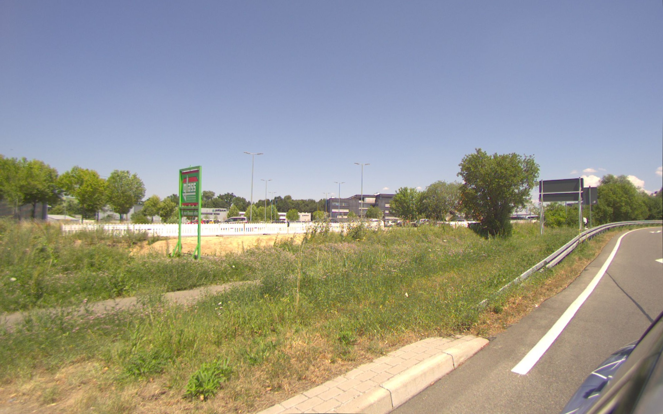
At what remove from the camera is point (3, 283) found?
25.1 feet

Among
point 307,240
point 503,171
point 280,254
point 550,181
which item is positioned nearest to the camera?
point 280,254

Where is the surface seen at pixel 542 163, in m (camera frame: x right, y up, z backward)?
(19.13, 3.35, -30.41)

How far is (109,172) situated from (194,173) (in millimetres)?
66054

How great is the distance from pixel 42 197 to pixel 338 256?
203 ft

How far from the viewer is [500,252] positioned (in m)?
10.9

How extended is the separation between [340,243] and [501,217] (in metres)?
20.5

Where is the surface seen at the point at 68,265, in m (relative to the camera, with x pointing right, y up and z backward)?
(-6.89, -1.62, -9.15)

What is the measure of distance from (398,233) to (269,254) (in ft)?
34.8

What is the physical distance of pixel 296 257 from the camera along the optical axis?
13.4m

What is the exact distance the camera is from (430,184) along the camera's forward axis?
67277 mm

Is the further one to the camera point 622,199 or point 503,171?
point 622,199

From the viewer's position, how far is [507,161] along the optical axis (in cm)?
2828

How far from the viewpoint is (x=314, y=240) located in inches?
599

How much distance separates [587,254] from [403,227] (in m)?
12.0

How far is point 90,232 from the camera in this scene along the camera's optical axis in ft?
76.0

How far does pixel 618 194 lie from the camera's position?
211 ft

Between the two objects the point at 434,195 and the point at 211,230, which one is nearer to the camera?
the point at 211,230

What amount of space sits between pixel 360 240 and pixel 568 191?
1286 cm

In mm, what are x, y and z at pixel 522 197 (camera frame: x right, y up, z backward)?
(18361, 533, -32120)

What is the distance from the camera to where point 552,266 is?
26.7 feet

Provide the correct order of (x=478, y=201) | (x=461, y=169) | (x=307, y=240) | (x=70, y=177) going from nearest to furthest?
(x=307, y=240) < (x=478, y=201) < (x=461, y=169) < (x=70, y=177)

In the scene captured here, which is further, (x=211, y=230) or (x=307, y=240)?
(x=211, y=230)
